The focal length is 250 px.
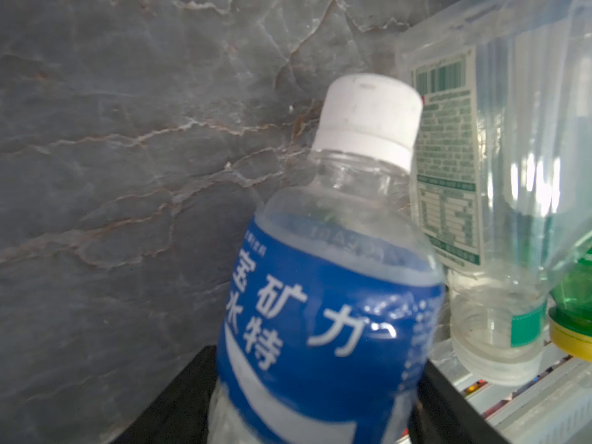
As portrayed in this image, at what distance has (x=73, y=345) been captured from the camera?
9.2cm

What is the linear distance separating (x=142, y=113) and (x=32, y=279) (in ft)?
0.205

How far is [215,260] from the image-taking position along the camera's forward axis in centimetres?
10.3

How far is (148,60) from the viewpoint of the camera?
0.282ft

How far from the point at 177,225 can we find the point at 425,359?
3.64 inches

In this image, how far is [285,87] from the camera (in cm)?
10.2

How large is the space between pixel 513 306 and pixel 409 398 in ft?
0.251

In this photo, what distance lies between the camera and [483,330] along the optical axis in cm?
12.3

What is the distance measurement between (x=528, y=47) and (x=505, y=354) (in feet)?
0.402

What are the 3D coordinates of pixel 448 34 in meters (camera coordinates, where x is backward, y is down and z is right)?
(-0.080, -0.058, 0.050)

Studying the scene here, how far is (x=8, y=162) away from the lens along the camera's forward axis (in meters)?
0.079

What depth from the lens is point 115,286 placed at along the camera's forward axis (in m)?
0.093

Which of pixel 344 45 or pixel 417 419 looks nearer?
pixel 417 419

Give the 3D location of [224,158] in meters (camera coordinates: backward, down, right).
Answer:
(-0.098, -0.023, -0.028)

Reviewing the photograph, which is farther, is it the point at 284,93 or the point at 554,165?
the point at 284,93

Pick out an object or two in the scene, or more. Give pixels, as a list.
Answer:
- blue-label bottle (328, 292)

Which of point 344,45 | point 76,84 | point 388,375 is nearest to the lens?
point 388,375

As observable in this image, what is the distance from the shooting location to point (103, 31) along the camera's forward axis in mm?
81
